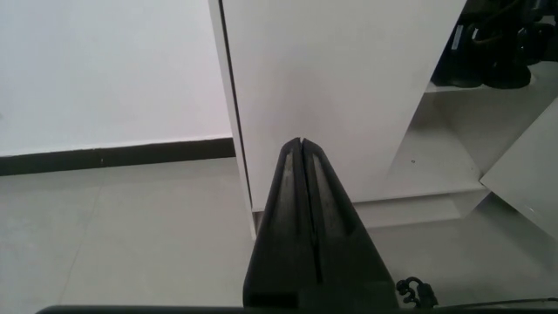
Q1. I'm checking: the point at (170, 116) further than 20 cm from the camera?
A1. yes

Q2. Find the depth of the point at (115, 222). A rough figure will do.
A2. about 57 cm

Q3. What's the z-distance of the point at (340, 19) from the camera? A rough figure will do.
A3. about 24 cm

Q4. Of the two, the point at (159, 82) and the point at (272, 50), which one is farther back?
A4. the point at (159, 82)

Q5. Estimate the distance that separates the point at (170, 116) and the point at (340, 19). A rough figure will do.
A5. about 42 cm

